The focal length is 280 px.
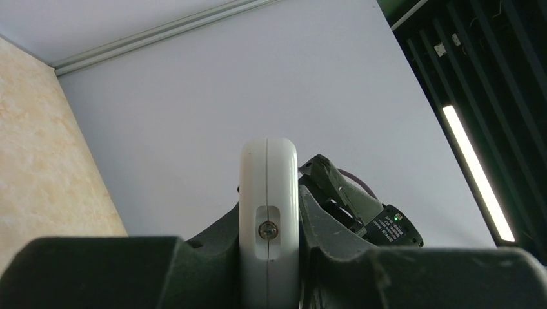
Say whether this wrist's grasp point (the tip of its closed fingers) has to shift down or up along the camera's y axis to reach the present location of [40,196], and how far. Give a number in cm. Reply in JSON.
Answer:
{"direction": "down", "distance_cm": 4.6}

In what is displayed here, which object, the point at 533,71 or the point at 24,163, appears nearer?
the point at 24,163

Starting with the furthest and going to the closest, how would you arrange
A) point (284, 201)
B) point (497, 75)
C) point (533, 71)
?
1. point (497, 75)
2. point (533, 71)
3. point (284, 201)

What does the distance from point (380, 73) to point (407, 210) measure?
42.9 centimetres

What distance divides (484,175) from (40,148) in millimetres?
2506

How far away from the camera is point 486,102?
76.83 inches

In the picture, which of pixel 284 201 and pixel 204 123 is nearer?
pixel 284 201

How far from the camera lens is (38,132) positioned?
49.7 cm

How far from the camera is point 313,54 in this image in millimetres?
836

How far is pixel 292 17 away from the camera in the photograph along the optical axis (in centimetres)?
83.6

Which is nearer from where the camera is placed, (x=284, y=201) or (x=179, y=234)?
(x=284, y=201)

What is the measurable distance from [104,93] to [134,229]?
1.205ft

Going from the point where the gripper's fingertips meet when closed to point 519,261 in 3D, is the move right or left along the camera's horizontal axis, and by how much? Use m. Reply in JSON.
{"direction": "right", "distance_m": 0.030}

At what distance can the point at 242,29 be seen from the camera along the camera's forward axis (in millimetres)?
809

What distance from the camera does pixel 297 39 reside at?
83.2 centimetres

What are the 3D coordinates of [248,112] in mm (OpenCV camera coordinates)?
(-83, -118, 789)

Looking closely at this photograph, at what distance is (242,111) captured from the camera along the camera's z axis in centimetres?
78.7

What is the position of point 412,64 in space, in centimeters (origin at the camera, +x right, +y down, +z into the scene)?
(111.9, -75.4, 230.4)

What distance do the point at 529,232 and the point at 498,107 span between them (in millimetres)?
943

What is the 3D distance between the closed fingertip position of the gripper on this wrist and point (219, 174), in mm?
634

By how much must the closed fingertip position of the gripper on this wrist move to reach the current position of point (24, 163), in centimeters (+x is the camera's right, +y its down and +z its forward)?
(-39.5, -0.6, 28.1)

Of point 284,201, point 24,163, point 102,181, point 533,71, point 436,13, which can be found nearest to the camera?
point 284,201

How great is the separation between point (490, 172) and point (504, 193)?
18.6cm

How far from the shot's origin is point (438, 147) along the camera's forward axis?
2.863ft

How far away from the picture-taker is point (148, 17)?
0.697m

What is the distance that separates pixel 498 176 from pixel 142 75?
2.402m

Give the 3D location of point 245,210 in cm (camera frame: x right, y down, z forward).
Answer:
(-0.9, 1.6, 8.0)
